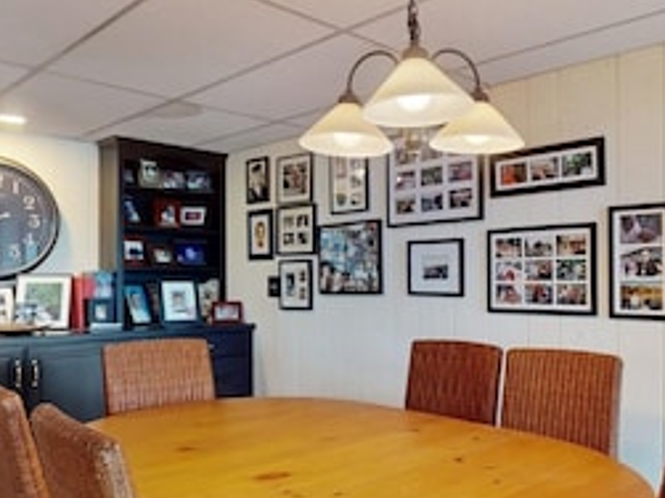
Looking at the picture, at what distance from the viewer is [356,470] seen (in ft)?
5.54

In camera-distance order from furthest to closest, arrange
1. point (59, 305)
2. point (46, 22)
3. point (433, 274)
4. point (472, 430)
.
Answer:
1. point (59, 305)
2. point (433, 274)
3. point (46, 22)
4. point (472, 430)

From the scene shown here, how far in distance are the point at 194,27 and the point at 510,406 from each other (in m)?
1.76

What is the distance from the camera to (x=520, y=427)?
88.9 inches

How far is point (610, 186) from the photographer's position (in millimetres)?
2624

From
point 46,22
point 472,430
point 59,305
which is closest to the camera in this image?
point 472,430

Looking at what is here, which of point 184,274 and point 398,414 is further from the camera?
point 184,274

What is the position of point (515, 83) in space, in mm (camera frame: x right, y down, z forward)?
(860, -757, 3025)

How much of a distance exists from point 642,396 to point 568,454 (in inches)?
36.5

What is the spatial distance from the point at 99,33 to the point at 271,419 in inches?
60.3

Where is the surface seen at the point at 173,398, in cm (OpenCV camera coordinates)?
(-61, 61, 278)

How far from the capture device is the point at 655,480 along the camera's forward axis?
2.43 meters

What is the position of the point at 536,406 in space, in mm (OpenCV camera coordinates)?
(718, 549, 2219)

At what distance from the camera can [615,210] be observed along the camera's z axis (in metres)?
2.59

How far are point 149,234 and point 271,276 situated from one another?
88 centimetres

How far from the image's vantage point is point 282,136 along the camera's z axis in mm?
4204

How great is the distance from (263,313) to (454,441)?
2.71m

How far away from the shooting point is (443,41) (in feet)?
8.30

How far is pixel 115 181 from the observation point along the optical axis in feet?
14.5

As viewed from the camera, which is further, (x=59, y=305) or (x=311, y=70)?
(x=59, y=305)

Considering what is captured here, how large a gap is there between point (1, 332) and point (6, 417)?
267 centimetres

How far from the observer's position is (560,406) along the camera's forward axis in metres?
2.15

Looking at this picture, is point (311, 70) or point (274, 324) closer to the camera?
point (311, 70)
